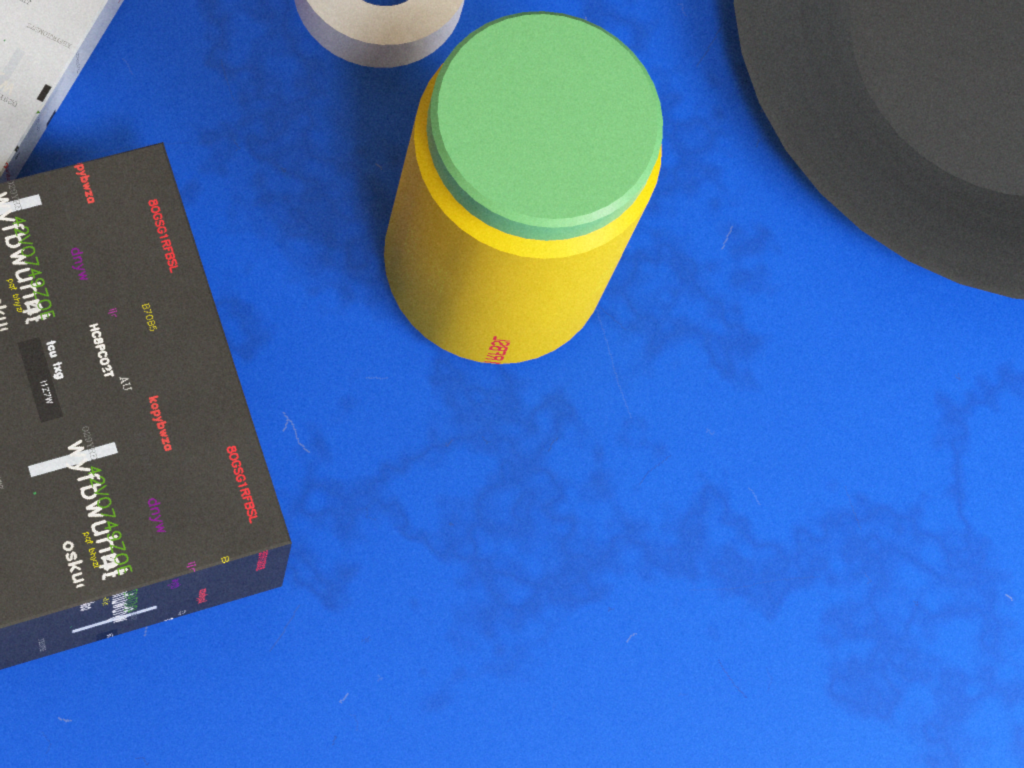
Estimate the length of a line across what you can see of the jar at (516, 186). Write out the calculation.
Physical span ≈ 7.6 cm
Edge pixels: (405, 158), (639, 217)
Span in pixels = √((639 − 405)² + (217 − 158)²) = 241 px
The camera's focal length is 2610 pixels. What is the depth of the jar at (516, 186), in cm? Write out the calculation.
Depth = focal length × physical span ÷ span in pixels = 2610 × 7.6 ÷ 241 = 82.3 cm
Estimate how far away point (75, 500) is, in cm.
80.6
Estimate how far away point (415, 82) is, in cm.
93.1
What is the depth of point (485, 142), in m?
0.786
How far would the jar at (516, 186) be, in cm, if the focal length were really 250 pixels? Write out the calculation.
Depth = focal length × physical span ÷ span in pixels = 250 × 7.6 ÷ 241 = 7.9 cm
